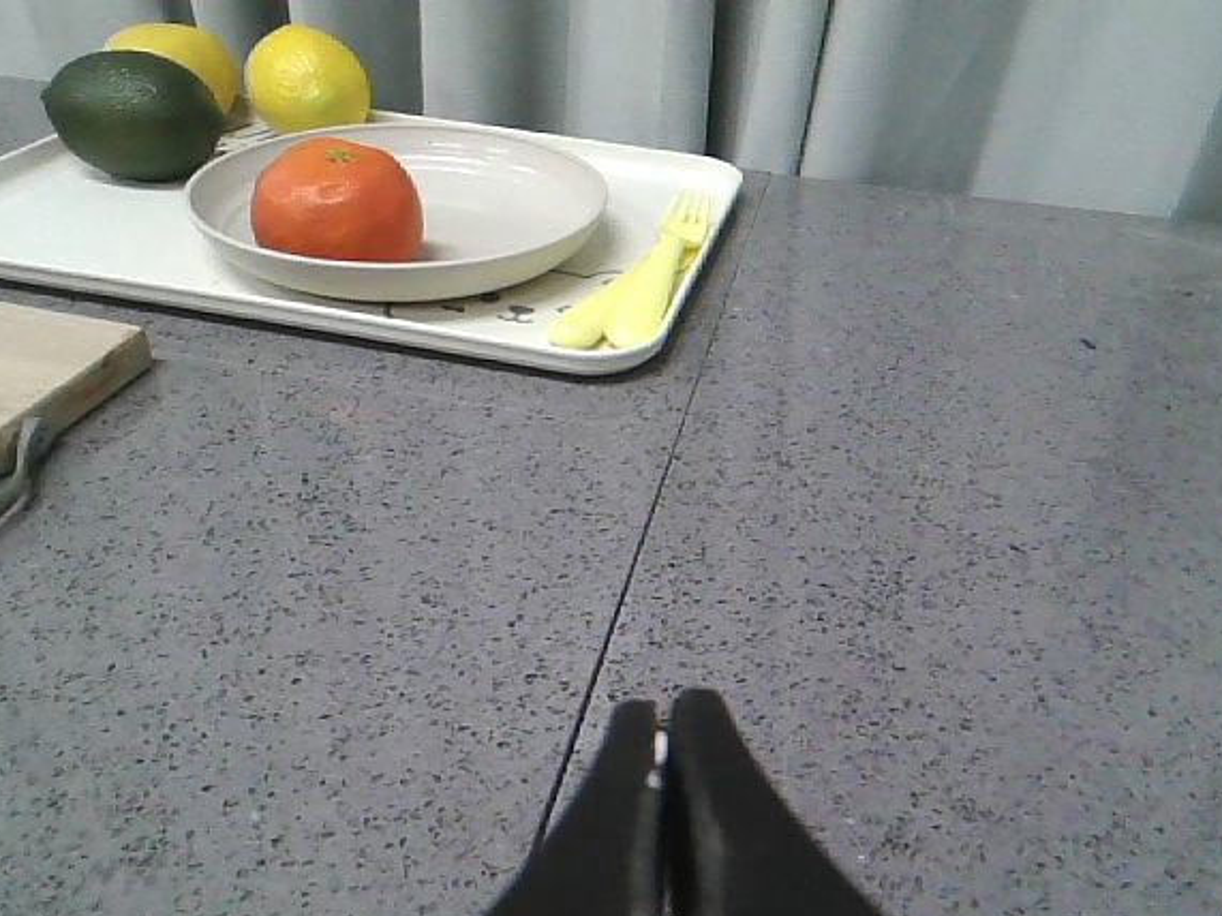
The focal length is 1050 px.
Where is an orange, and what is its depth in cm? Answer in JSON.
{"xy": [337, 197], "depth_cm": 44.4}
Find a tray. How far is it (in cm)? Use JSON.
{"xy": [65, 225], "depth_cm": 52.4}
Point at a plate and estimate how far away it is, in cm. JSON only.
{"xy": [512, 204], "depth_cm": 58.3}
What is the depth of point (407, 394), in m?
0.420
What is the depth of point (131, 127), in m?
0.541
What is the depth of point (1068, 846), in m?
0.262
